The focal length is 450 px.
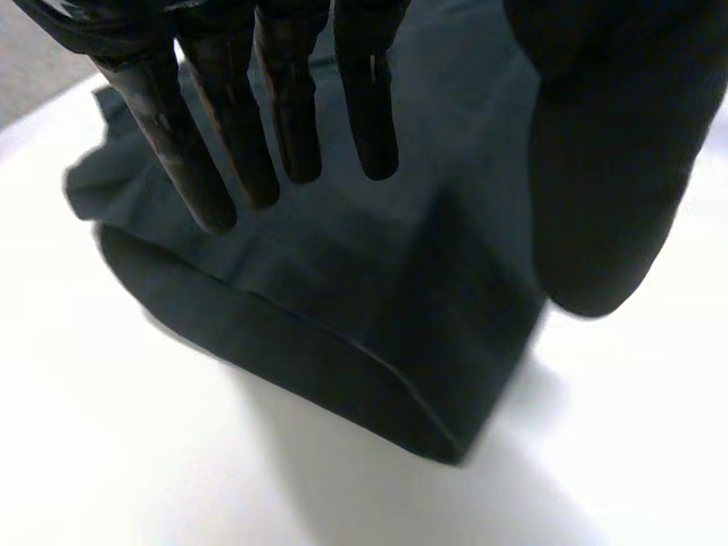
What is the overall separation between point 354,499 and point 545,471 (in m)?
0.120

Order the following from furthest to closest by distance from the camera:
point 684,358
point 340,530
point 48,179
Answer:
point 48,179, point 684,358, point 340,530

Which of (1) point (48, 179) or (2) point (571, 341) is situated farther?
(1) point (48, 179)

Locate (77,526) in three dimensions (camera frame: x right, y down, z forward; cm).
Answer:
(-17.4, 15.1, 26.8)

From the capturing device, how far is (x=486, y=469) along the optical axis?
27.9 cm

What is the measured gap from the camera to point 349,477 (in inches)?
10.88

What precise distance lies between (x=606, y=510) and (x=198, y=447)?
255 millimetres

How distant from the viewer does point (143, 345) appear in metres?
0.337

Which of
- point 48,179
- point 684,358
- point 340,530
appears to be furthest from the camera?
point 48,179

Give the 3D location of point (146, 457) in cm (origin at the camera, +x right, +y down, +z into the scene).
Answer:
(-14.3, 11.8, 28.8)

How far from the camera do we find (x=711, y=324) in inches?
12.58

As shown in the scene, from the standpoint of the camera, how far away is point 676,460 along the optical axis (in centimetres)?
27.3

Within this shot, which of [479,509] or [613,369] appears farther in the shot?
[613,369]

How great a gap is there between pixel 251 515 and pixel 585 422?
0.721ft

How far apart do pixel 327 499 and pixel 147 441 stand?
0.416ft

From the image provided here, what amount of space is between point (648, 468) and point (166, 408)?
31.5 centimetres

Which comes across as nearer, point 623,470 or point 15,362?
point 623,470

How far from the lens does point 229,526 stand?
0.265 m

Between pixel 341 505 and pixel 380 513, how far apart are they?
24 millimetres

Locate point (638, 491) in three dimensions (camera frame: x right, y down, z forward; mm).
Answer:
(164, 129, 265)

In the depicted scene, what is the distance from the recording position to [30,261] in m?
0.380

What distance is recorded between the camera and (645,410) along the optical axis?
0.957 feet

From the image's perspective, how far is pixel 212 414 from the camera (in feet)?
0.993
